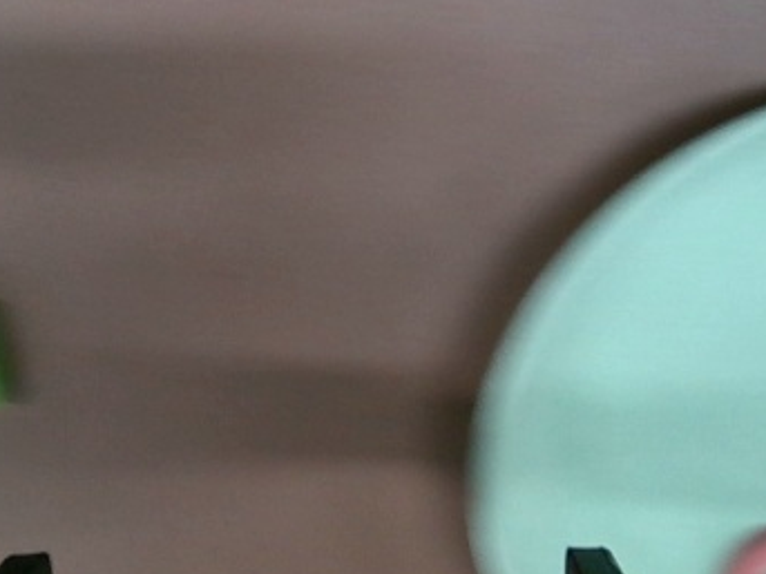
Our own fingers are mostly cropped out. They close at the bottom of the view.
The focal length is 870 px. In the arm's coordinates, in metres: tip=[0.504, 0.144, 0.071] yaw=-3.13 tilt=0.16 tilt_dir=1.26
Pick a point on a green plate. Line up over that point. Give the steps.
Green plate: at (755, 347)
Spot straight below the gripper: (339, 393)
Gap right in the picture ~ 0.109 m
Gap up in the picture ~ 0.015 m
Picture right, in the arm's axes = (cos(yaw), sin(yaw)) = (cos(-3.13), sin(-3.13)) = (-1.000, -0.012)
Picture up, in the arm's axes = (-sin(yaw), cos(yaw)) = (0.012, -1.000)
Move = gap right * picture right + gap up * picture up = 0.109 * (-1.000, -0.012) + 0.015 * (0.012, -1.000) = (-0.109, -0.016) m
Target = tip + move = (0.504, 0.144) + (-0.109, -0.016) = (0.395, 0.128) m
Distance to move = sqrt((-0.109)**2 + (-0.016)**2) = 0.110 m
Lined up before moving (within 0.02 m)? 0.110 >= 0.02, so no
